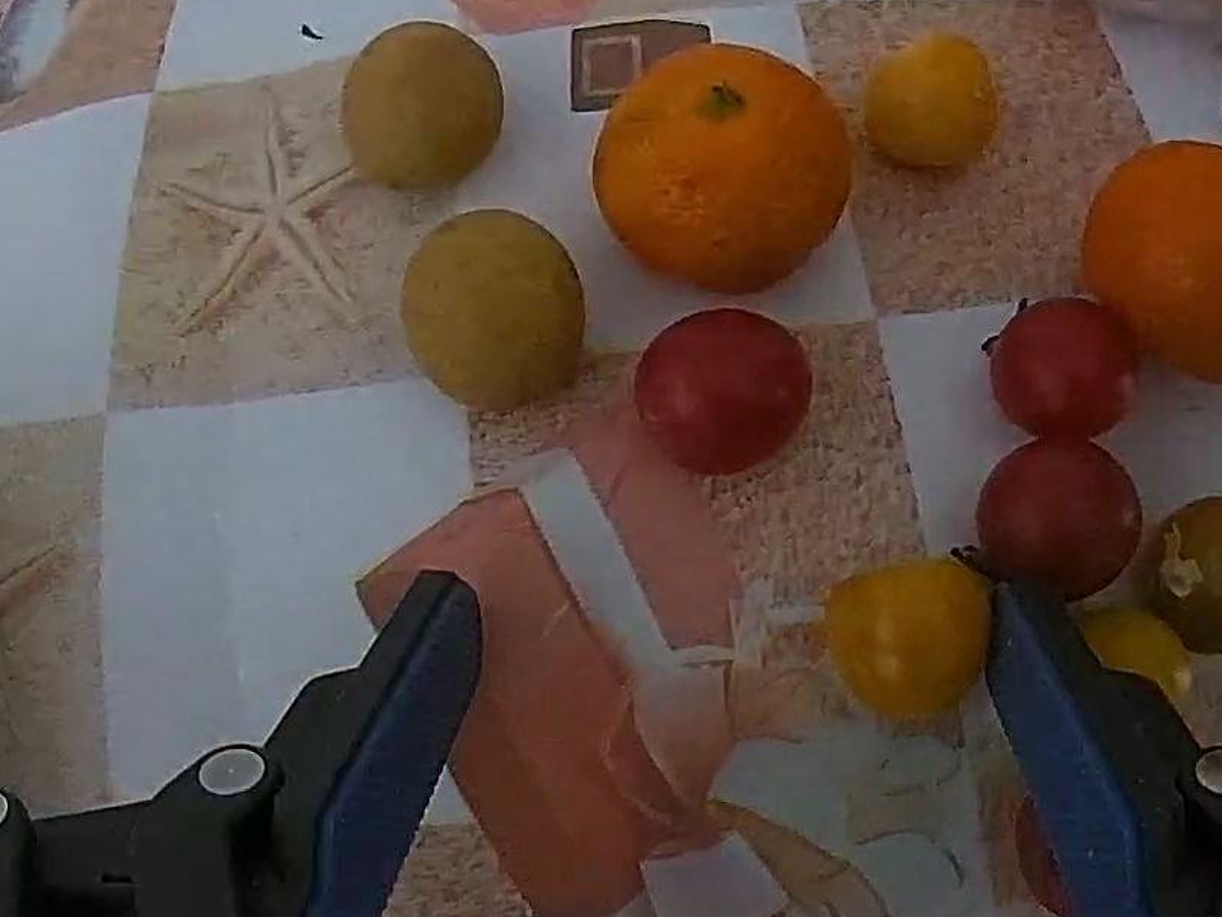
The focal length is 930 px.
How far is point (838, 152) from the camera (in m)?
0.13
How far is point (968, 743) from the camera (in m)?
0.12
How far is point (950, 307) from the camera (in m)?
0.15
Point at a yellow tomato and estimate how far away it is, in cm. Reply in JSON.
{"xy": [905, 637], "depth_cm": 10.9}
